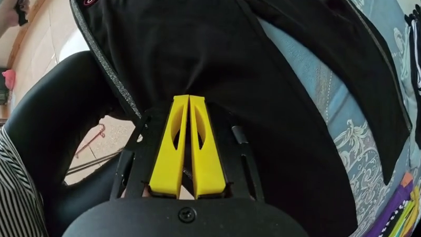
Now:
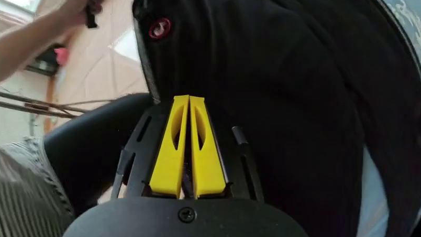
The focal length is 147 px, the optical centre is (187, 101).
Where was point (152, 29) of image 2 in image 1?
[85, 0]
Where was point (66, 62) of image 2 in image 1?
[15, 85]
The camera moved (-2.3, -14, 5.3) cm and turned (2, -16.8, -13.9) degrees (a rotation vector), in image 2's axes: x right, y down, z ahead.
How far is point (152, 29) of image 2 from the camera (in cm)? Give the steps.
In image 1: (85, 0)
Lens distortion: too large to triangulate
Depth ≈ 24.8 cm
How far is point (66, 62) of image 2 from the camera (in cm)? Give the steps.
In image 1: (15, 85)
Lens distortion: too large to triangulate
Depth ≈ 244.5 cm
